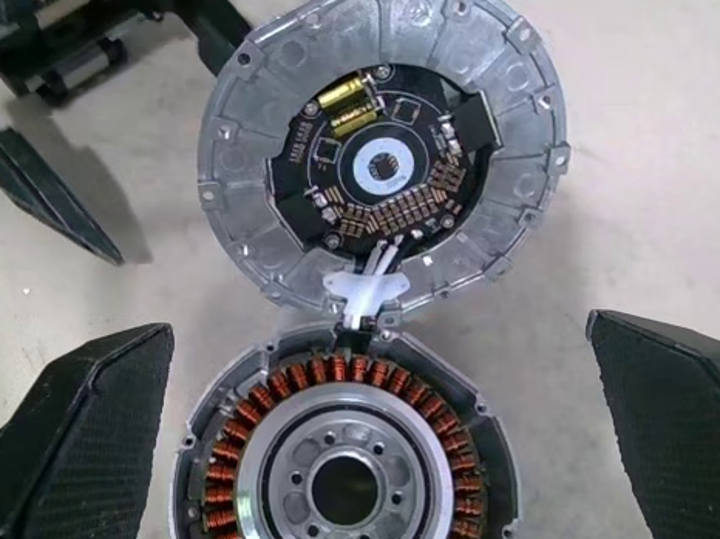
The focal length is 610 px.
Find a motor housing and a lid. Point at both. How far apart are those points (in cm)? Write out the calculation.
Motor housing: at (348, 501), depth ≈ 15.4 cm
Lid: at (383, 150), depth ≈ 14.8 cm
Difference in the image plane ≈ 8.8 cm
Depth difference = 15.4 - 14.8 = 0.6 cm
Distance = sqrt(difference in the image plane^2 + depth difference^2) = sqrt(8.8^2 + 0.6^2) = 8.8 cm
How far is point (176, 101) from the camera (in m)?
0.24
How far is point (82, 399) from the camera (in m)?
0.07
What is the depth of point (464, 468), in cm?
15.7
